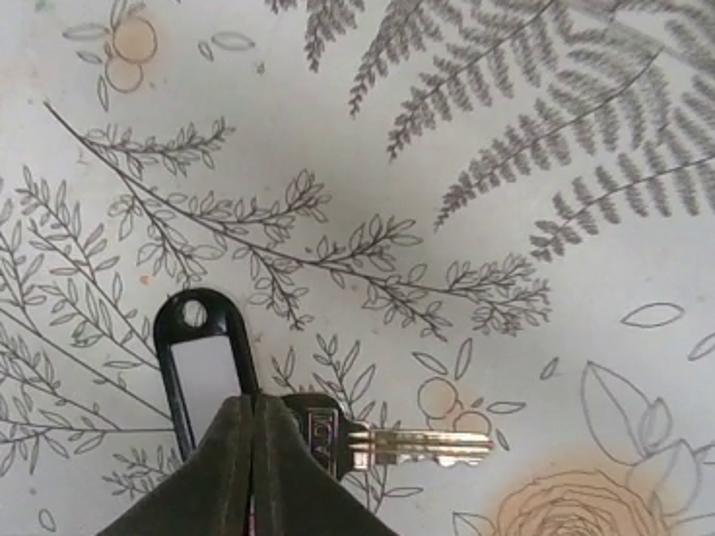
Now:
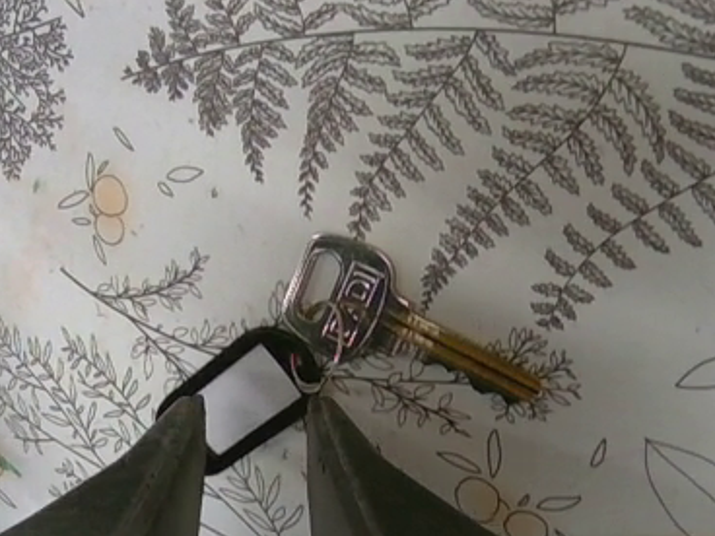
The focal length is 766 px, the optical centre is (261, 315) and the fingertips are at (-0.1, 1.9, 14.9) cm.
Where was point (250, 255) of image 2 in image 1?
[281, 138]
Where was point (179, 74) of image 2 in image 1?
out of view
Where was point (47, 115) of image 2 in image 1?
out of view
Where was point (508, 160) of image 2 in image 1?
[546, 112]
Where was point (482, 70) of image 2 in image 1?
[548, 33]
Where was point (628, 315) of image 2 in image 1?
[602, 259]
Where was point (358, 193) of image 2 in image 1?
[408, 106]
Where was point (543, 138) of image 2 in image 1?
[578, 103]
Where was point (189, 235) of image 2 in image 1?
[219, 103]
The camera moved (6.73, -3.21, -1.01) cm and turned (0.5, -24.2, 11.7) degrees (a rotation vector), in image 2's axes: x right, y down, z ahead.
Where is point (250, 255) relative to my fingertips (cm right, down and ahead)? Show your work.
Match in image 1: (281, 138)
Lens distortion: small
Corrected for the turn = (281, 138) rotated by (-0.5, 24.2, -11.7) degrees = (585, 92)
Disparity in x = 585 - 250 = 335 px
Pixels from centre = 585 - 261 = 324 px
Depth = (focal length * move right - pixels from centre * move ahead) / disparity = (766 * 6.73 - 324 * (-1.01)) / 335 = (5155.18 - (-327.24)) / 335 = 5482.42 / 335 = 16.4 cm
Right of the camera = (x - centre x) * depth / focal length = (250 - 261) * 16.4 / 766 = -0.2 cm
Down from the camera = (y - centre y) * depth / focal length = (255 - 315) * 16.4 / 766 = -1.3 cm
From the fingertips = (right, down, depth) - fingertips = (-0.2, -1.3, 16.4) - (-0.1, 1.9, 14.9) = (-0.1, -3.2, 1.5) cm
Between the fingers? no
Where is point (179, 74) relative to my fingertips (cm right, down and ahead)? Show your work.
Match in image 1: out of view, so can't triangulate
Depth by eye ≈ 16.2 cm
Right of the camera = (x - centre x) * depth / focal length = (179 - 261) * 16.2 / 766 = -1.7 cm
Down from the camera = (y - centre y) * depth / focal length = (74 - 315) * 16.2 / 766 = -5.1 cm
From the fingertips = (right, down, depth) - fingertips = (-1.7, -5.1, 16.2) - (-0.1, 1.9, 14.9) = (-1.6, -7.0, 1.3) cm
Between the fingers? no
